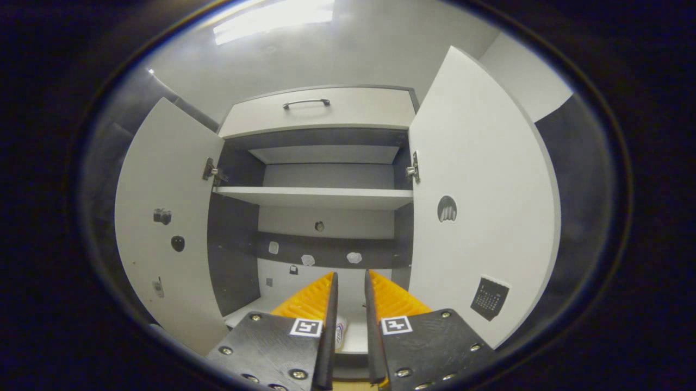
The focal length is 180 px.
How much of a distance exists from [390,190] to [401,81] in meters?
1.305

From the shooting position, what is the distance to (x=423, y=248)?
0.255 m

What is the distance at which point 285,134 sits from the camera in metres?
0.382

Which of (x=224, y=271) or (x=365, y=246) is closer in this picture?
(x=224, y=271)

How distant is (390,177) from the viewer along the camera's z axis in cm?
61.5

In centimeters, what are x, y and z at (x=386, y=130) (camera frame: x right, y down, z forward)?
(8.3, -17.3, 35.3)

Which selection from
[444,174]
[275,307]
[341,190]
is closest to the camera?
[444,174]

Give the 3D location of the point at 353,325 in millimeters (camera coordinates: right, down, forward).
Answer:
(16, 461, 424)

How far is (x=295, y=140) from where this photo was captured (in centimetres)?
41.5

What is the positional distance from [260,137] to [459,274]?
0.504 meters

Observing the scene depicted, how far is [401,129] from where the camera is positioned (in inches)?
13.56

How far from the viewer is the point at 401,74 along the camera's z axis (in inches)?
40.89

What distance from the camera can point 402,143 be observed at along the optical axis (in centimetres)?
41.0

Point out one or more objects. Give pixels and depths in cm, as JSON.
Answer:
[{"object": "drawer", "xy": [321, 111], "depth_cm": 35.5}, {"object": "open cabinet", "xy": [321, 196], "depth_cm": 38.6}]

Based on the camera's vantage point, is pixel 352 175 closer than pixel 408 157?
No

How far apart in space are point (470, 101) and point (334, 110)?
0.306 metres

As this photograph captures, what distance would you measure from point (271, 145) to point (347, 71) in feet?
3.967

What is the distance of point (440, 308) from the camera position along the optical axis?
6.24 inches
